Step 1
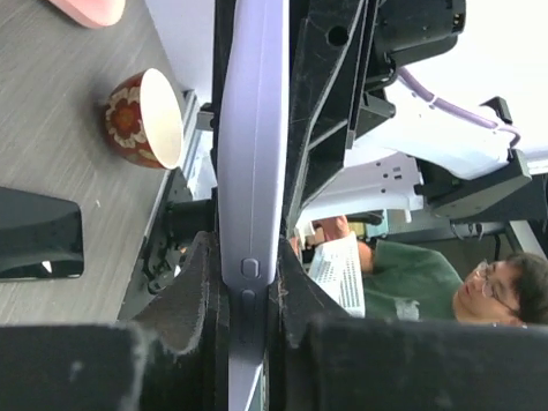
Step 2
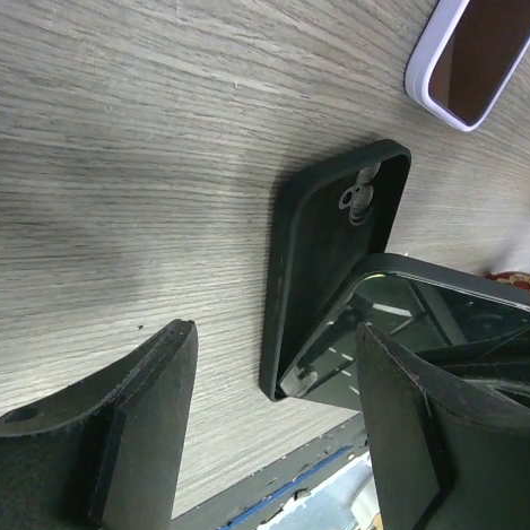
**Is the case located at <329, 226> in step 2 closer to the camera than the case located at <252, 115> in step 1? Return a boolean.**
False

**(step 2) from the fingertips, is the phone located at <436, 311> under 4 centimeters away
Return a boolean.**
False

